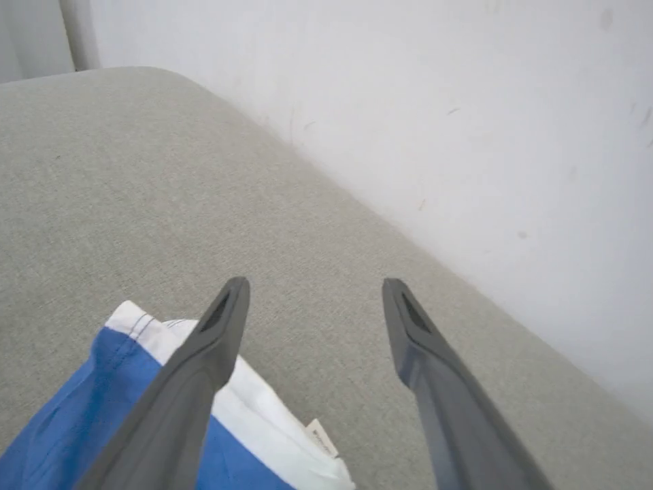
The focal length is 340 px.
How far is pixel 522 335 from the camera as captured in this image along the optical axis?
0.299m

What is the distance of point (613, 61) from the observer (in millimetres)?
313

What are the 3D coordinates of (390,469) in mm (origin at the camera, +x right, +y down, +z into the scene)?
(38, 133, 189)

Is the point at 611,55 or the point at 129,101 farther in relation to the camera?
the point at 129,101

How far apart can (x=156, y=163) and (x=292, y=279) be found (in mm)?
195

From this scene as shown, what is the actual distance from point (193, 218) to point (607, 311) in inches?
19.38

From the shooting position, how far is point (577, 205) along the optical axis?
0.383m

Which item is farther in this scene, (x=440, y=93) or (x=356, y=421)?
(x=440, y=93)

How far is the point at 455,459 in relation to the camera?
0.059 m

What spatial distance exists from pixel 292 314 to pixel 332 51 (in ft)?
1.296

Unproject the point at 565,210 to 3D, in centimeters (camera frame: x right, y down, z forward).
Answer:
(27.6, -3.9, 39.1)

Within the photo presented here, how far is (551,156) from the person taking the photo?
1.238 ft

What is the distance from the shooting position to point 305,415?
19.9 cm

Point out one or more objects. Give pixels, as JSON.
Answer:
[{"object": "small tag", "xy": [323, 437]}]

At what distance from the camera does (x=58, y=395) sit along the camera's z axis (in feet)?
0.547

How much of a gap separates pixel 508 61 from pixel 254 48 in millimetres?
386

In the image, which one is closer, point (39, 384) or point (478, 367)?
point (39, 384)

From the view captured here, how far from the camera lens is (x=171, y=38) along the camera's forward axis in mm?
674
